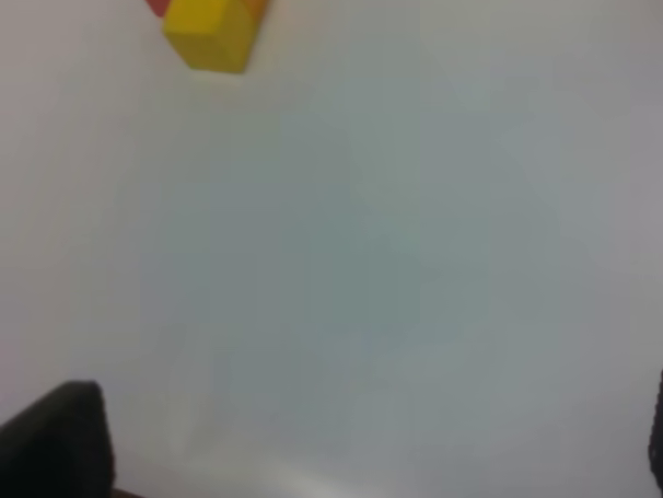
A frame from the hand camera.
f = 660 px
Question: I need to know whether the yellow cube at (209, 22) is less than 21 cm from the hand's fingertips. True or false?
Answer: False.

